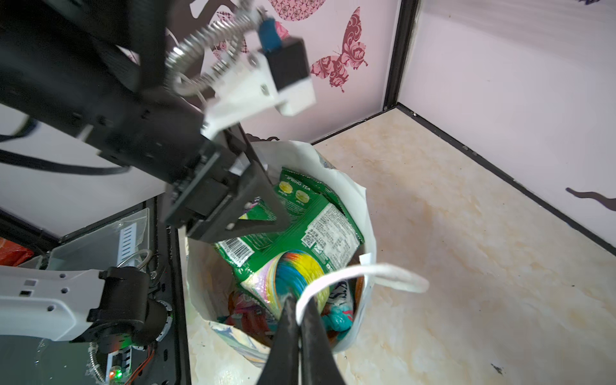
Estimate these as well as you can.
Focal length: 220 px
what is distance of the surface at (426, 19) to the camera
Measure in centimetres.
Roughly 54.3 cm.
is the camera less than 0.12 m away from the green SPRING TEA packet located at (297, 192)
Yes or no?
No.
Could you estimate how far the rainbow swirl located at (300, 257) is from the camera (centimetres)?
Depth: 19.8 cm.
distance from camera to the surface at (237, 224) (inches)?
7.0 in or so.
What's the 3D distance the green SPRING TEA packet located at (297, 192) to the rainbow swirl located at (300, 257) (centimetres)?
Straight line: 7.5 cm.
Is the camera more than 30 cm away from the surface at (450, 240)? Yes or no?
Yes.
